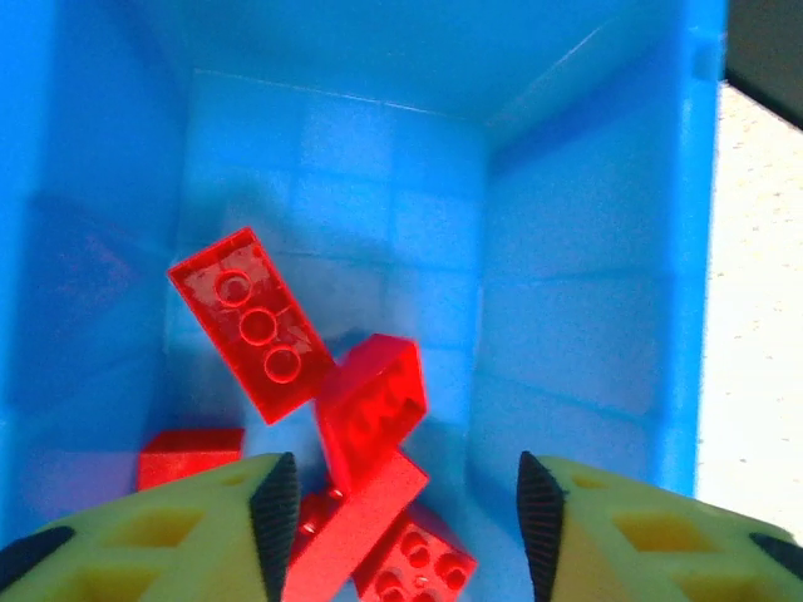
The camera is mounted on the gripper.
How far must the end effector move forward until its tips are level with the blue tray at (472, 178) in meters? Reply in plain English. I'd say 0.149 m.
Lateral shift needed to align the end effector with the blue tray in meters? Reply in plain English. Roughly 0.027 m right for the blue tray.
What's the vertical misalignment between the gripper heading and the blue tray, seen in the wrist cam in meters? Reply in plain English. About 0.023 m up.
